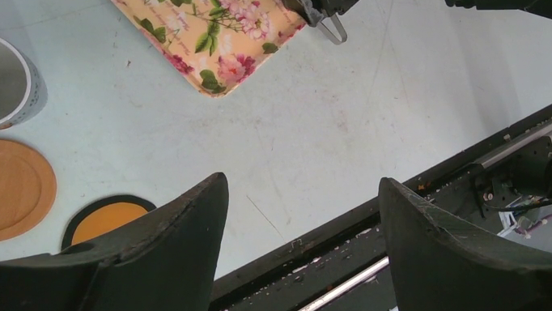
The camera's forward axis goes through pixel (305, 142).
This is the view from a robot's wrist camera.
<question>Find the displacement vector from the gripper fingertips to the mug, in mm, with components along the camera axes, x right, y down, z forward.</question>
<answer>(-264, -68, 152)</answer>
